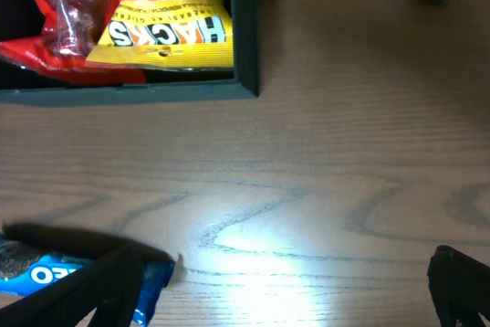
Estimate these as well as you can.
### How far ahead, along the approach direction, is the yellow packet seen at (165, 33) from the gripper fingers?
161 mm.

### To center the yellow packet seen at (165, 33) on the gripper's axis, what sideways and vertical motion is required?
Left 87 mm, up 67 mm.

